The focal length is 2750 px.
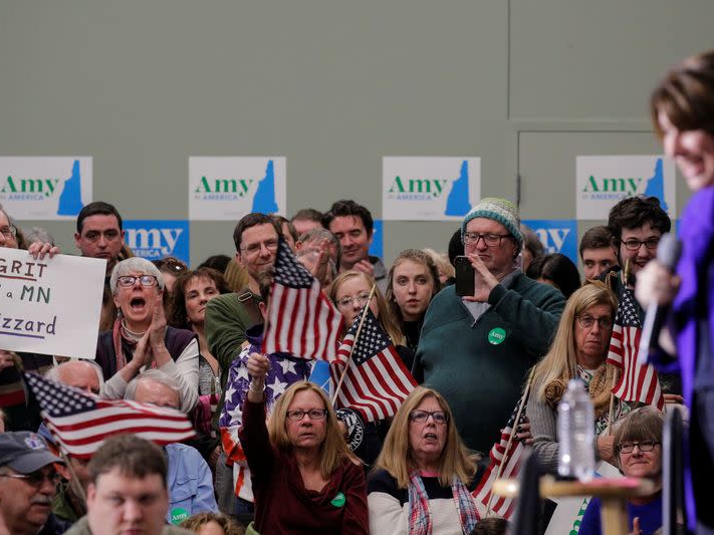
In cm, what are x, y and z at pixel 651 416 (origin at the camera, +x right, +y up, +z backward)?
(131, -66, -1228)

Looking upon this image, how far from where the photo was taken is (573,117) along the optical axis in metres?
23.0

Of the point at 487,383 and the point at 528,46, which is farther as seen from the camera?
the point at 528,46

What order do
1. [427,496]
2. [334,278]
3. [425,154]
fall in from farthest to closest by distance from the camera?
[425,154] → [334,278] → [427,496]

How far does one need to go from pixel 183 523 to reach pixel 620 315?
245 centimetres

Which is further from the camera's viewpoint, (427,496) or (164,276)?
(164,276)

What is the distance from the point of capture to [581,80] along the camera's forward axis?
23040 mm

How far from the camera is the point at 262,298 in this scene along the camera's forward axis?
14928 millimetres

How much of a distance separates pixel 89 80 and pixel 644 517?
40.1 feet

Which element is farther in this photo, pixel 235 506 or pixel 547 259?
pixel 547 259

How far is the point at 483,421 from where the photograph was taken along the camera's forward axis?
1397 centimetres

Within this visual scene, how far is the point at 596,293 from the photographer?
45.5 ft

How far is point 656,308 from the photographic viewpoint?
22.4ft

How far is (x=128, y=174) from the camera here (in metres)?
23.3

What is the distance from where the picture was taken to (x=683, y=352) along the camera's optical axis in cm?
688

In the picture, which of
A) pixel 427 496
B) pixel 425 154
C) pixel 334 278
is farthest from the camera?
pixel 425 154

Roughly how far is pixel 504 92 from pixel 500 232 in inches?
355

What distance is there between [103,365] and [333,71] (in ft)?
29.3

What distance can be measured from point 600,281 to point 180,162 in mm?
8942

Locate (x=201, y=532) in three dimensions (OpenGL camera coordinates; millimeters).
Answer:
(-688, -1172, -12161)

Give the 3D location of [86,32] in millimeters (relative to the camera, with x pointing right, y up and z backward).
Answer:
(-2290, 1992, -23318)

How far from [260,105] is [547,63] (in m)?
2.44

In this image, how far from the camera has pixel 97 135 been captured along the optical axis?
2326cm
